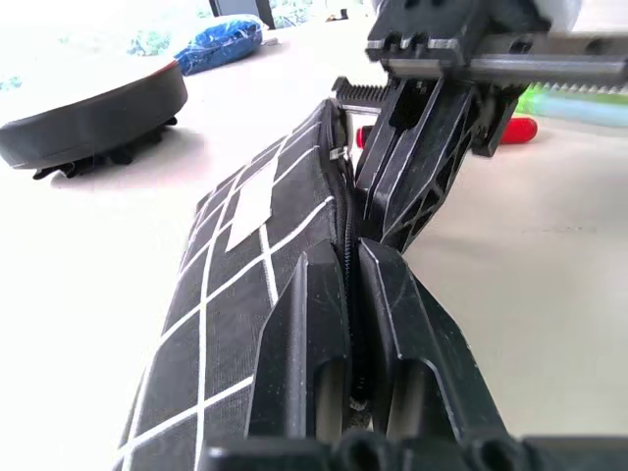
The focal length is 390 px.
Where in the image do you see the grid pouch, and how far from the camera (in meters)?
[265, 244], 0.136 meters

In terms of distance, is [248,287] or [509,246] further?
[509,246]

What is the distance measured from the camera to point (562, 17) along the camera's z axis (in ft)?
0.436

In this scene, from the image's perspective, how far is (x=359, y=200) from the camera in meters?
0.133

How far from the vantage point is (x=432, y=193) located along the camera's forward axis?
0.127 metres

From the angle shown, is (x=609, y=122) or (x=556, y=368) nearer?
(x=556, y=368)

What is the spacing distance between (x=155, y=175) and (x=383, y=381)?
33.6cm

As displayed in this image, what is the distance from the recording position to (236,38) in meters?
0.602

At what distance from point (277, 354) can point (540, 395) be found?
12.5cm

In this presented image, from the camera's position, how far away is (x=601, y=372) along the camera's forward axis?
142 millimetres

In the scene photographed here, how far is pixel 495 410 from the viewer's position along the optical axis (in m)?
0.057

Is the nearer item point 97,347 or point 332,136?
point 332,136

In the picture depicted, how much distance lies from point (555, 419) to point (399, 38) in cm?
14.1

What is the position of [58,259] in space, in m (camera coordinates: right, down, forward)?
(-0.181, 0.016, 0.273)

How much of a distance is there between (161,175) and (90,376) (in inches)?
8.09

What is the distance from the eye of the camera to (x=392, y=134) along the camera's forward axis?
0.134m

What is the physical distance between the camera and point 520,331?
0.526 feet

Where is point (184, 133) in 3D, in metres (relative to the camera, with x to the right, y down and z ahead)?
(-0.138, -0.112, 0.416)
